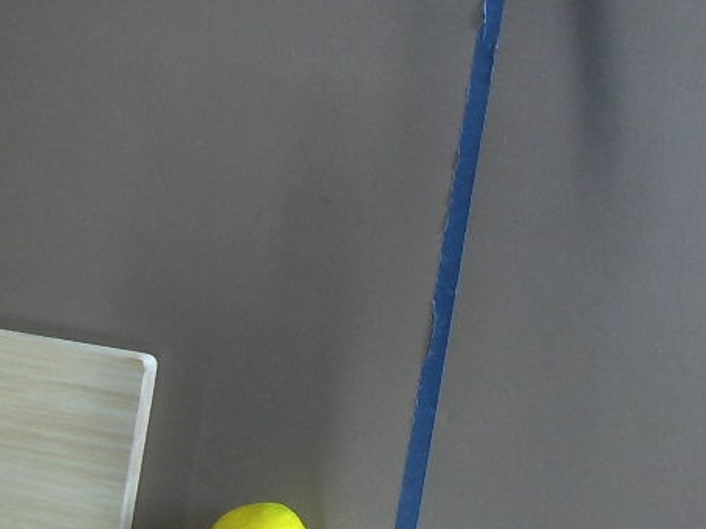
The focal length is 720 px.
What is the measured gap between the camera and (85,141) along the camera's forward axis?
1.164 feet

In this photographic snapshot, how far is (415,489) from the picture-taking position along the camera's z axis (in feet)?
1.116

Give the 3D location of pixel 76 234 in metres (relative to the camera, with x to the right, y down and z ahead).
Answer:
(-0.135, -0.015, 0.354)

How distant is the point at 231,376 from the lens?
347mm

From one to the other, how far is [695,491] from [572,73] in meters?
0.206

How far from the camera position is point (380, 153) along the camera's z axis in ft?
1.131

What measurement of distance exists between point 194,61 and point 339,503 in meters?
0.225

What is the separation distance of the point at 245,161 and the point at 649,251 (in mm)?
198

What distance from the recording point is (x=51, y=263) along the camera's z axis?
1.163 feet

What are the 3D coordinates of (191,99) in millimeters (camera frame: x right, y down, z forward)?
(-79, -81, 352)

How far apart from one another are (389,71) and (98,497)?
0.799ft

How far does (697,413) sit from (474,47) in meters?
0.204

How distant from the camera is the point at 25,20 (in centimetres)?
35.8

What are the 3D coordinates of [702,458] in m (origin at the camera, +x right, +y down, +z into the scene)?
(0.164, 0.091, 0.332)

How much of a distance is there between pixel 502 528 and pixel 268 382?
13.0 cm

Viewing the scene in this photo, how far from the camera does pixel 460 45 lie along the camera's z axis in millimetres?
343

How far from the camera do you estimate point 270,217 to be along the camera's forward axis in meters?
0.348

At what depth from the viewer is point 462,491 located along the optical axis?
33.9 centimetres
